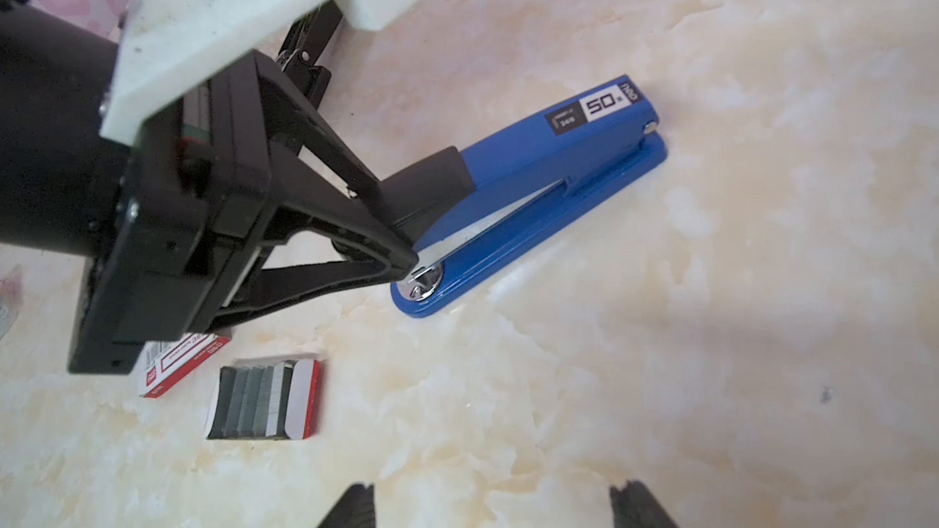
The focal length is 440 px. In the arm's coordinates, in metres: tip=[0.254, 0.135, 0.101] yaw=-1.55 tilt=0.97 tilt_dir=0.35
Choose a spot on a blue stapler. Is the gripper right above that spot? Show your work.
Blue stapler: at (557, 161)
Going straight down, the gripper lands at: (588, 489)
Gap right in the picture ≈ 0.006 m (as if seen from straight overhead; perspective puts the point's pixel left of the landing spot)
Gap up in the picture ≈ 0.118 m
Picture right, in the arm's axes = (cos(yaw), sin(yaw)) = (cos(-1.55), sin(-1.55)) = (0.021, -1.000)
Picture up, in the arm's axes = (-sin(yaw), cos(yaw)) = (1.000, 0.021)
Move = gap right × picture right + gap up × picture up = 0.006 × (0.021, -1.000) + 0.118 × (1.000, 0.021) = (0.118, -0.004) m
Target = tip + move = (0.254, 0.135) + (0.118, -0.004) = (0.372, 0.131) m
Distance to move = √(0.118² + (-0.004)²) = 0.118 m
Lined up (within 0.02 m)? 0.118 ≥ 0.02, so no
